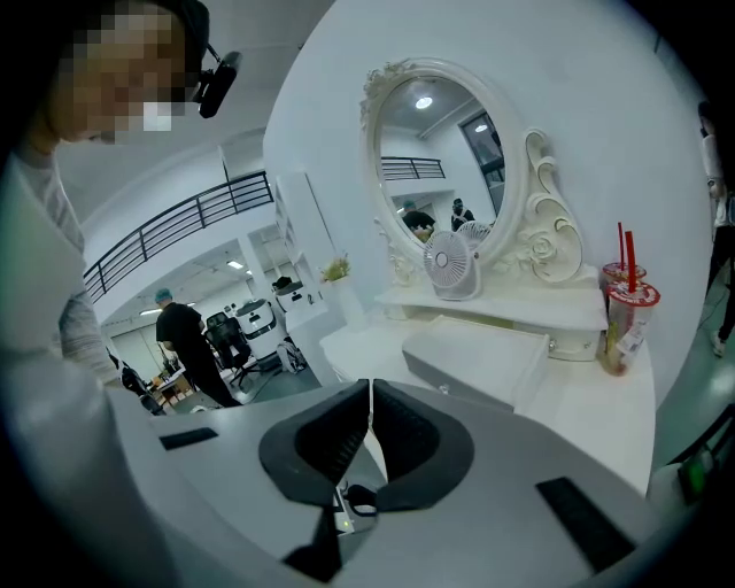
> farther from camera: the spot at <486, 238> than the spot at <387, 318>? True or false?
false
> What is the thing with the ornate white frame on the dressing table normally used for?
Looking at your reflection
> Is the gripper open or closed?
It looks slightly open
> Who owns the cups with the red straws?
Can't tell from the photo
